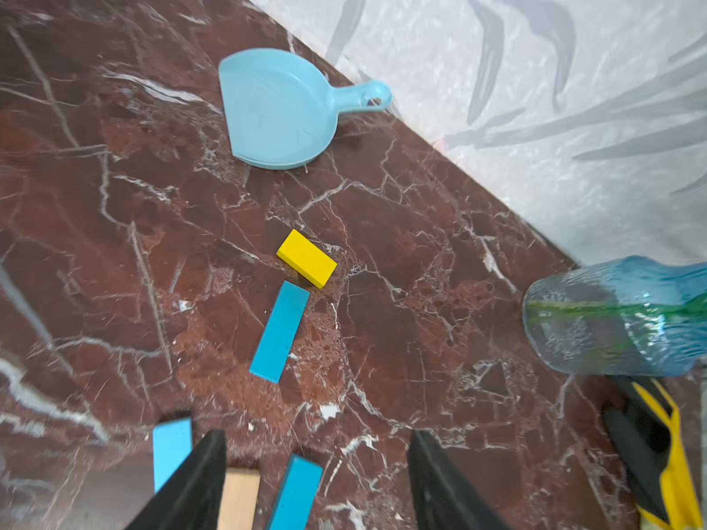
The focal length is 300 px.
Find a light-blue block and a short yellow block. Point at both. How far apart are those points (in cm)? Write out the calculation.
Light-blue block: at (278, 336), depth ≈ 29.4 cm
Short yellow block: at (299, 252), depth ≈ 32.2 cm
Gap across the image ≈ 8.0 cm
Depth gap = 32.2 − 29.4 = 2.8 cm
Straight-line distance = √(gap across the image² + depth gap²) = √(8.0² + 2.8²) = 8.5 cm
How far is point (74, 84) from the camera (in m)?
0.31
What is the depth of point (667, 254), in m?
0.43
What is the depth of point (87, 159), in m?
0.29
